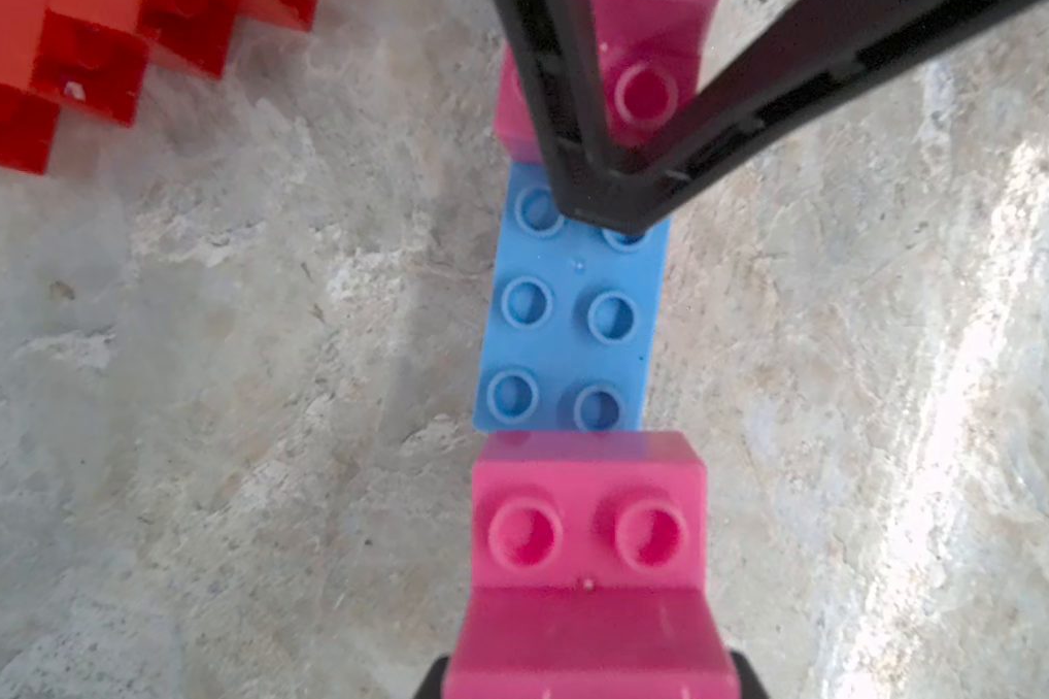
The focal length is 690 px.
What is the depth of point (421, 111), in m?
0.17
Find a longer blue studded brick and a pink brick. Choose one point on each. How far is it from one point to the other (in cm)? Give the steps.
Longer blue studded brick: pixel (566, 357), depth ≈ 12.3 cm
Pink brick: pixel (586, 502), depth ≈ 9.0 cm
Offset in the image plane ≈ 1.5 cm
Depth offset = 12.3 − 9.0 = 3.3 cm
Straight-line distance = √(offset in the image plane² + depth offset²) = √(1.5² + 3.3²) = 3.6 cm
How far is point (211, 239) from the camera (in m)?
0.17
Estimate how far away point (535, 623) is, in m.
0.08
